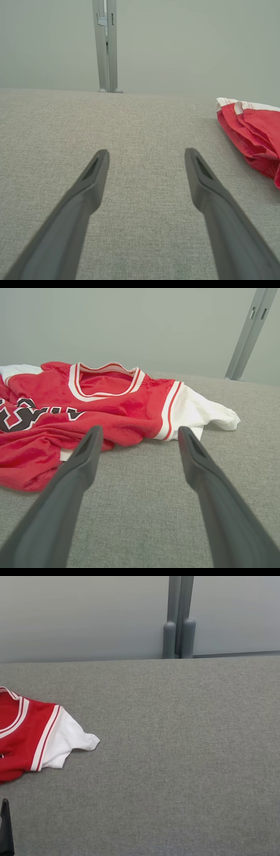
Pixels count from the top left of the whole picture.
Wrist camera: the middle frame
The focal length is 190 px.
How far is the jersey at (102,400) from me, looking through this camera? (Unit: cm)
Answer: 24.4
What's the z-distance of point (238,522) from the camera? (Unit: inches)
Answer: 2.5
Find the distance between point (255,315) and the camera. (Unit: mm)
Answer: 607
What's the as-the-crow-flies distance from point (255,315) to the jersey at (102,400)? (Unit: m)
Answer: 0.657
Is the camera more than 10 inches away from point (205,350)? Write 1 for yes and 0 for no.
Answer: 1
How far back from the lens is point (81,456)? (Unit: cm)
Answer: 8.4
